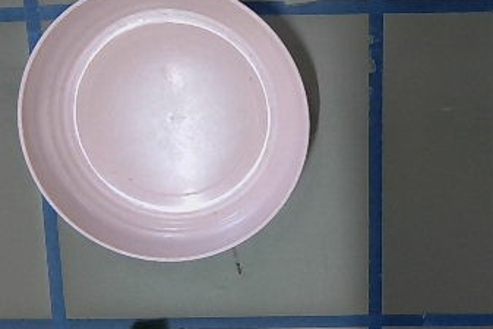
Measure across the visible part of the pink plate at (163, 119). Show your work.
Real size ≈ 20.6 cm
Edge pixels: (18, 119), (309, 119)
Size in pixels = 309 - 18 = 291 px
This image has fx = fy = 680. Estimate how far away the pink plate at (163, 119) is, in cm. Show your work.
Depth = focal length * real size / size in pixels = 680 * 20.6 / 291 = 48.1 cm
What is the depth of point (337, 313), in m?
0.522
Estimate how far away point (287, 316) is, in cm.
52.2
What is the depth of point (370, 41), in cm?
48.3
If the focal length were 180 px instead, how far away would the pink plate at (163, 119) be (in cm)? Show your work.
Depth = focal length * real size / size in pixels = 180 * 20.6 / 291 = 12.7 cm
